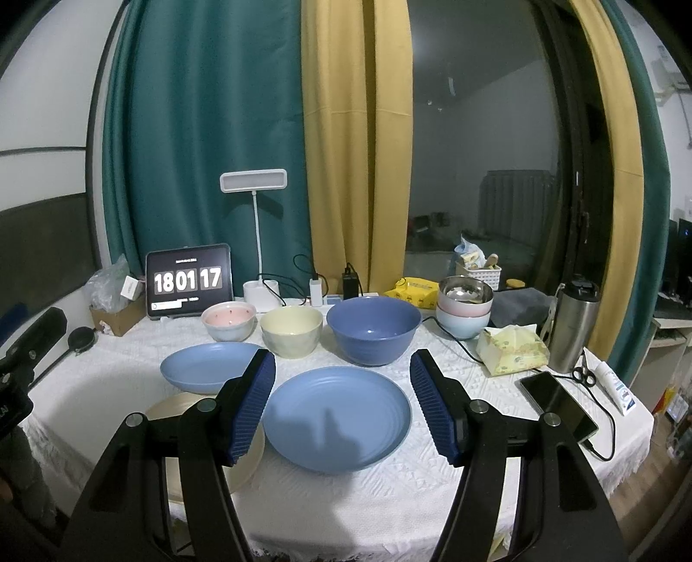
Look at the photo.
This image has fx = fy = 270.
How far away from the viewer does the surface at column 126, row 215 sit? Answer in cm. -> Its depth is about 57.2 centimetres.
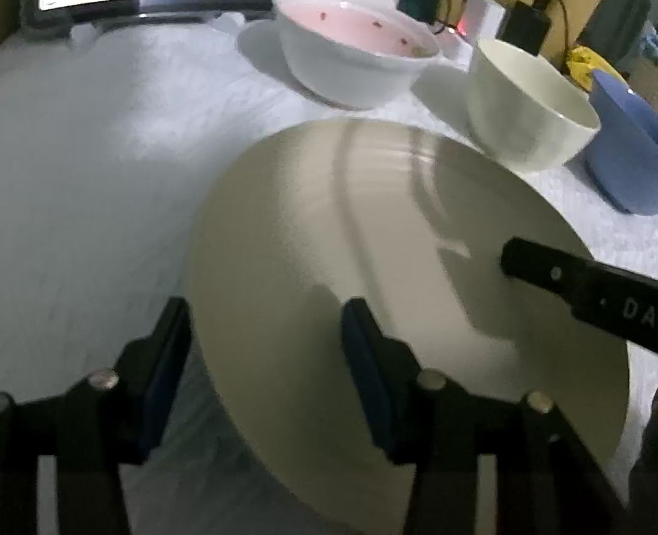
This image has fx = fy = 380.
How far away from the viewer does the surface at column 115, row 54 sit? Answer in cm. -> Its depth is about 21.5 centimetres.
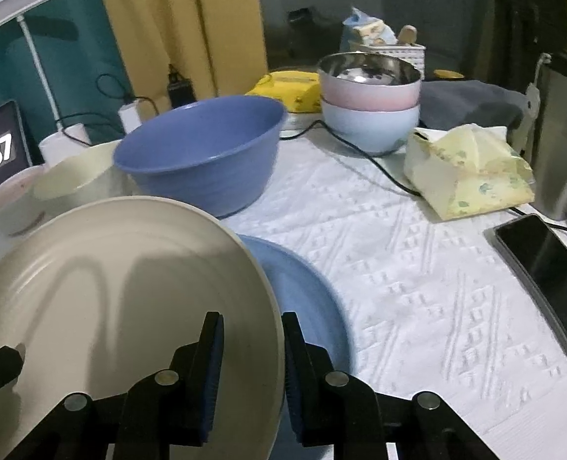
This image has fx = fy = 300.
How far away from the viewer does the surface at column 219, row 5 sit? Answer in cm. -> Its depth is about 34.8 centimetres.
